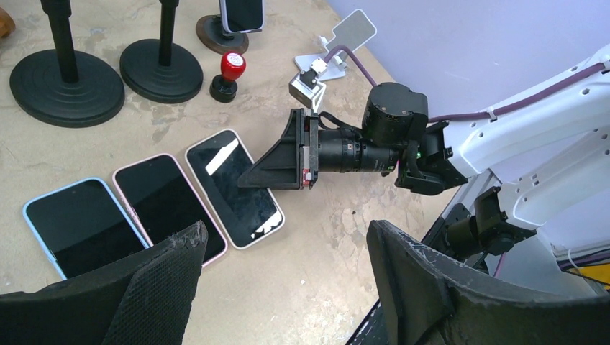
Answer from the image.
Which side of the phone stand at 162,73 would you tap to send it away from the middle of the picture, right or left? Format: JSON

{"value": "right"}

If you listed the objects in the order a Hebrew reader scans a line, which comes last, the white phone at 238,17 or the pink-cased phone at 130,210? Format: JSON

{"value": "the pink-cased phone"}

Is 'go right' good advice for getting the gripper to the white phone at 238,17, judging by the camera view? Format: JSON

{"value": "no"}

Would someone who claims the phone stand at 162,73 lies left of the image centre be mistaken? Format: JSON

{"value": "no"}

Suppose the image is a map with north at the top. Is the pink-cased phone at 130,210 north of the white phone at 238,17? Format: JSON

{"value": "no"}

